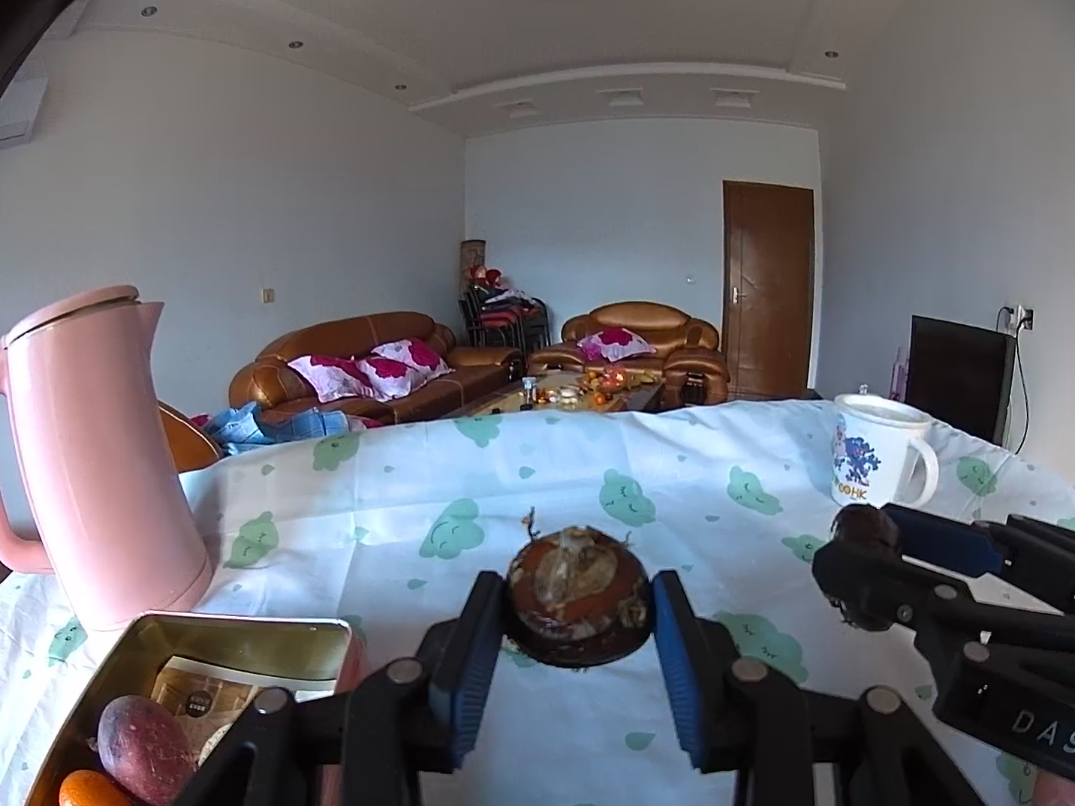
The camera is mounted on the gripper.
How far off is the open metal tin at column 238, row 634 from whoever took this picture? Reply in plain English.
Answer: The depth is 17.4 cm.
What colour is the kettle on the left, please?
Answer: Light pink
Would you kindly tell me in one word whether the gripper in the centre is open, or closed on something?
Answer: Closed
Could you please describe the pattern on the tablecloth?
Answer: The tablecloth has a pattern of green clouds and small drops on a white background.
Does the dark brown round fruit at column 579, row 604 fit in 1 cm of space side to side? Reply YES or NO.
Answer: NO
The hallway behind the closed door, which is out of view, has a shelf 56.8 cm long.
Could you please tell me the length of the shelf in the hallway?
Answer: The shelf in the hallway is 56.8 cm long.
